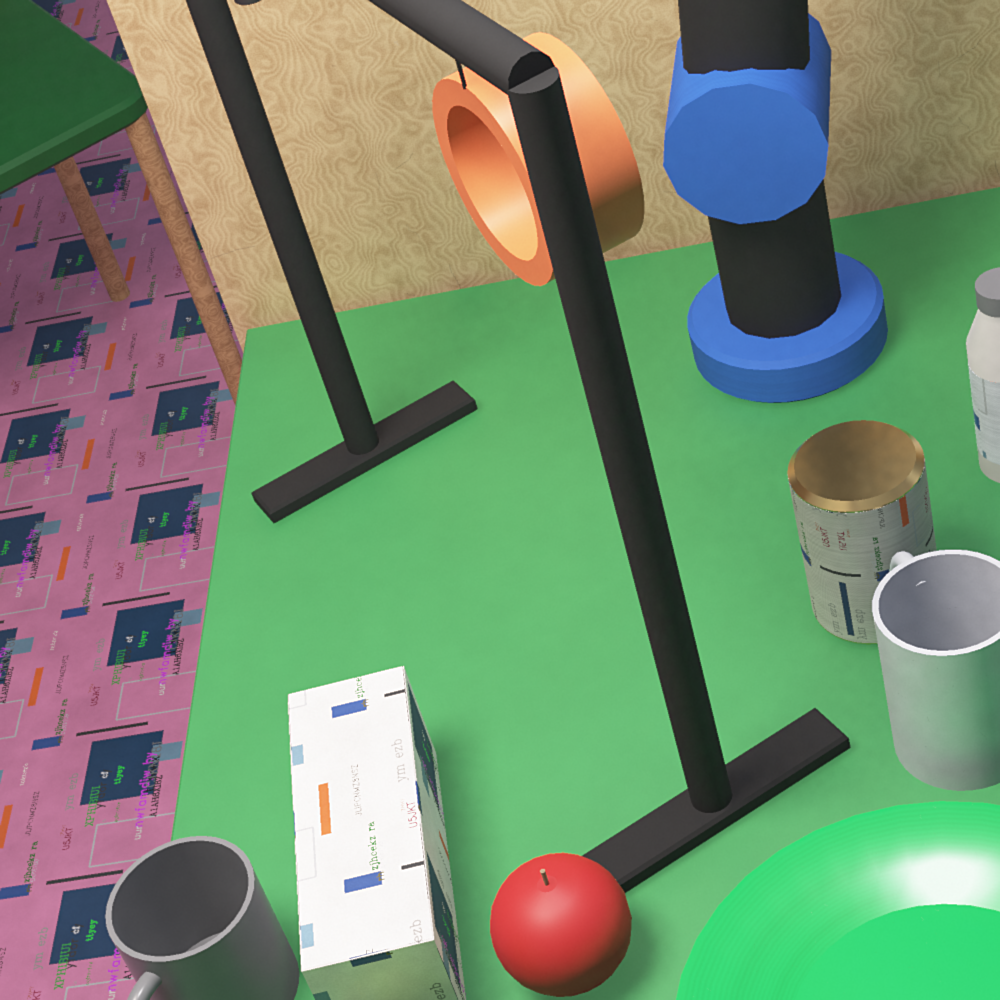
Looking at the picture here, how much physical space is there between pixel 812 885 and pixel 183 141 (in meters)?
0.711

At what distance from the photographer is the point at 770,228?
1.319m

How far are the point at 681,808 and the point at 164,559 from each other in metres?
1.416

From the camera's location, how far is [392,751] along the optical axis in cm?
112.5

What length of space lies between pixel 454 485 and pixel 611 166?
19.68 inches

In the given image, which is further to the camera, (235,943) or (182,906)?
(182,906)

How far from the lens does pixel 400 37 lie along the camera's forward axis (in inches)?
56.34

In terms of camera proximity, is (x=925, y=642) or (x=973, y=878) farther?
(x=925, y=642)

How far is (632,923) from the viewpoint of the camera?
3.607 ft

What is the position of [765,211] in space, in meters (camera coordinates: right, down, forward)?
(0.160, -0.174, 1.291)

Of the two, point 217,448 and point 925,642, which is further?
point 217,448

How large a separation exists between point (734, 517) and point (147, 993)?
18.55 inches

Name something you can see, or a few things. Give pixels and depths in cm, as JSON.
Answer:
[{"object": "box", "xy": [371, 845], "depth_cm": 108.0}]

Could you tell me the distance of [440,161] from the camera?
1.495m

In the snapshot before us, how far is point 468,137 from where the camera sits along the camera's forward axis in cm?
98.1

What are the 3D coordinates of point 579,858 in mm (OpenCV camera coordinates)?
(40, 179, 1065)

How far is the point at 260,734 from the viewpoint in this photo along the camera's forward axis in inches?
49.76

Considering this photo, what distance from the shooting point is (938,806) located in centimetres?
108.8
